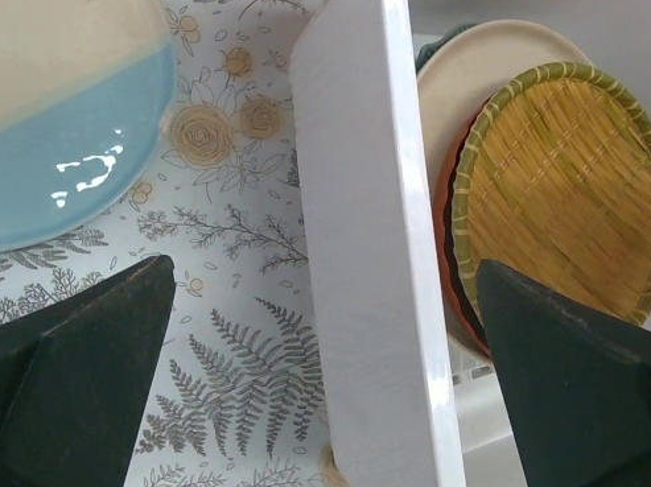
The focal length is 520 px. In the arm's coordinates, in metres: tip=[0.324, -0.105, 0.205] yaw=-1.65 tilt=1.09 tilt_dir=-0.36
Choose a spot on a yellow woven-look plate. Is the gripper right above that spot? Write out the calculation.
Yellow woven-look plate: pixel (564, 197)
Where the gripper would land: (184, 275)
Error right in the image ≈ 0.199 m
Error up in the image ≈ 0.049 m
Image right, in the arm's axes = (cos(yaw), sin(yaw)) = (cos(-1.65), sin(-1.65)) = (-0.079, -0.997)
Image up, in the arm's axes = (-sin(yaw), cos(yaw)) = (0.997, -0.079)
Move = error right * image right + error up * image up = 0.199 * (-0.079, -0.997) + 0.049 * (0.997, -0.079) = (0.033, -0.202) m
Goal = tip + move = (0.324, -0.105) + (0.033, -0.202) = (0.357, -0.307) m
Distance to move = sqrt(0.033^2 + (-0.202)^2) = 0.205 m
Lined up (within 0.02 m)? 0.205 >= 0.02, so no
